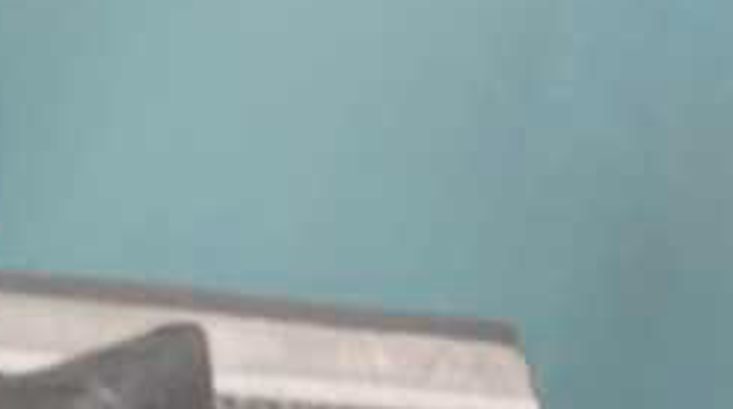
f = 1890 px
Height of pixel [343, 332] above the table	2.0 inches
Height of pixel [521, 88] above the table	0.0 inches
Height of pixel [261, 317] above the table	2.0 inches
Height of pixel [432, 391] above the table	2.1 inches
